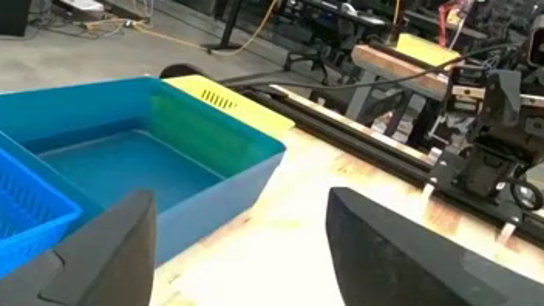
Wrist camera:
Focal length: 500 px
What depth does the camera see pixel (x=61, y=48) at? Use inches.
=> 126.5
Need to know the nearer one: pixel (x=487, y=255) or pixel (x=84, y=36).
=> pixel (x=487, y=255)
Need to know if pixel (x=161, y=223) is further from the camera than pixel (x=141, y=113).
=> No
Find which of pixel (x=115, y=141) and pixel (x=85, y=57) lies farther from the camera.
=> pixel (x=85, y=57)
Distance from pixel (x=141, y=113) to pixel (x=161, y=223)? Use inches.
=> 10.5
